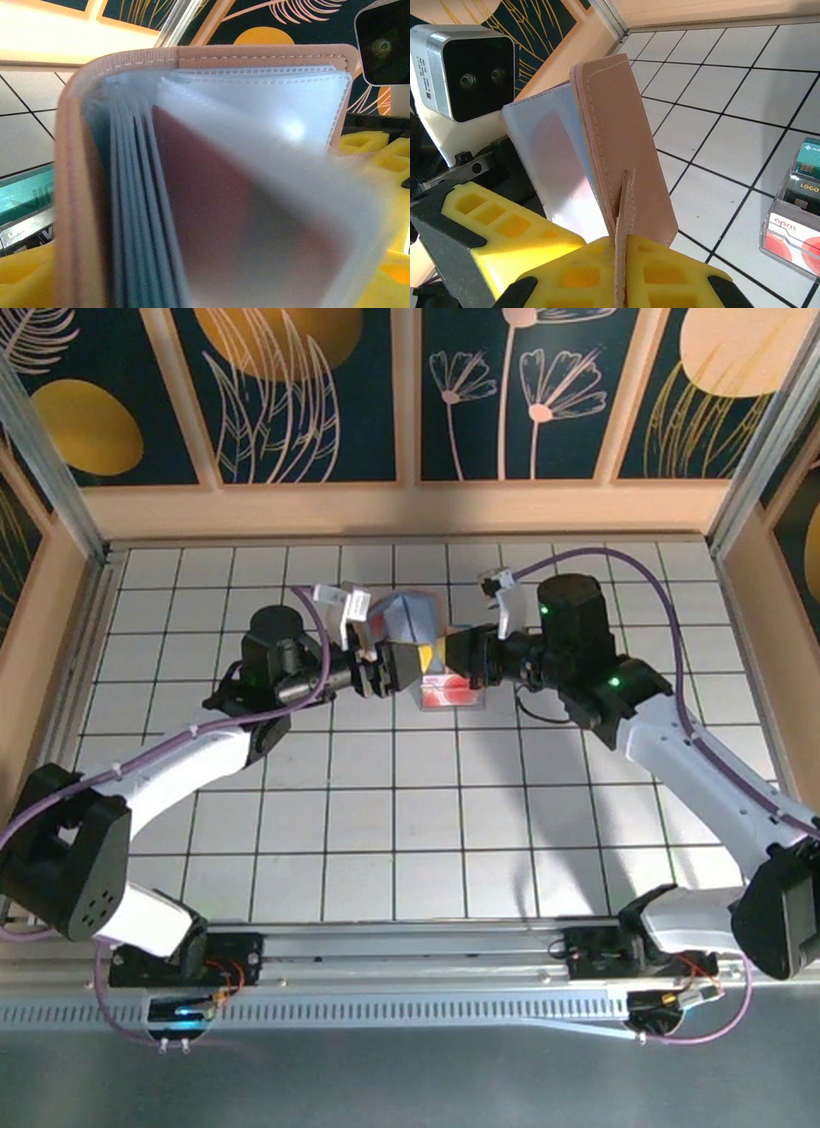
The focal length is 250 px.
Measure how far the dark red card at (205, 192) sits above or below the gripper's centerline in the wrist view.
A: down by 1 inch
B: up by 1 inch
B

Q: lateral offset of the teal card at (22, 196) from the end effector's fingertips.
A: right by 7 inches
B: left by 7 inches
B

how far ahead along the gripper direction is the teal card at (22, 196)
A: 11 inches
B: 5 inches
B

